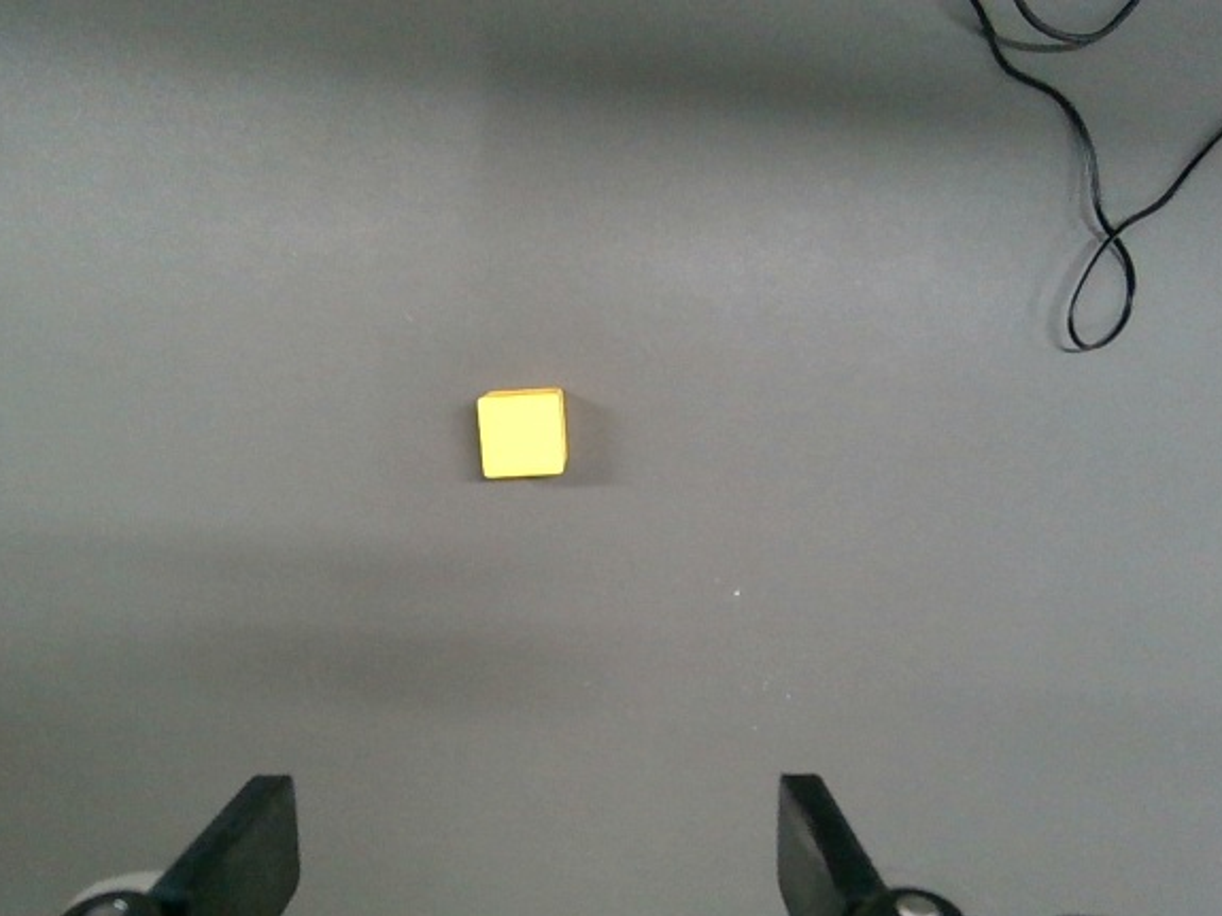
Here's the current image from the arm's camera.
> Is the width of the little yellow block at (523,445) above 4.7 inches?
no
